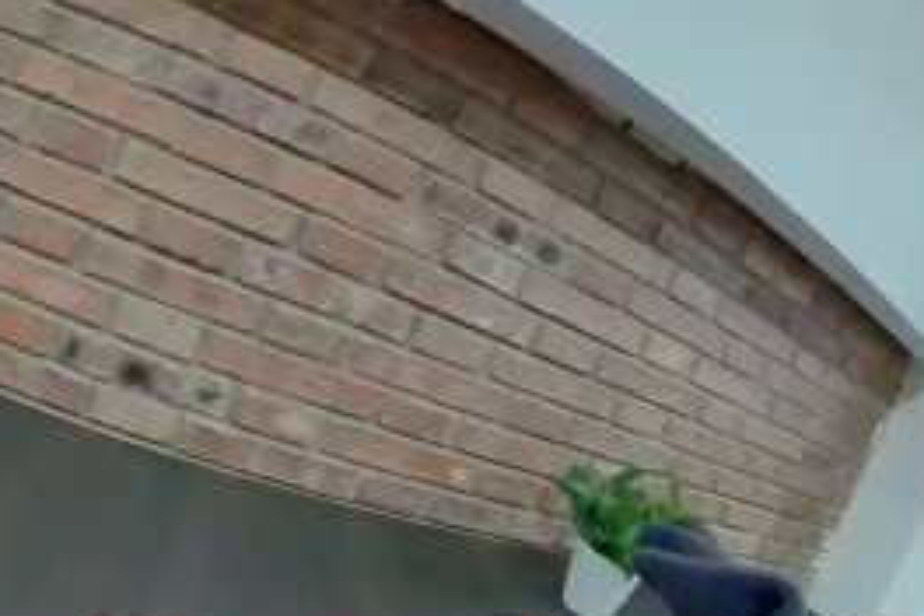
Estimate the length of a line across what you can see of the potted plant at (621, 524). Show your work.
Actual span ≈ 18.4 cm
Opposite edges: (621, 474), (621, 607)
Apparent span = 607 − 474 = 133 px
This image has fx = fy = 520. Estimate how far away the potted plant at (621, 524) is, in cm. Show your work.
Depth = focal length × actual span / apparent span = 520 × 18.4 / 133 = 71.9 cm
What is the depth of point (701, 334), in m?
0.904
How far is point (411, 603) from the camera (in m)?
0.548
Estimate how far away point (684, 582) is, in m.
0.146
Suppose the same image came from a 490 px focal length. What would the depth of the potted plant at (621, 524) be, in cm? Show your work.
Depth = focal length × actual span / apparent span = 490 × 18.4 / 133 = 67.8 cm
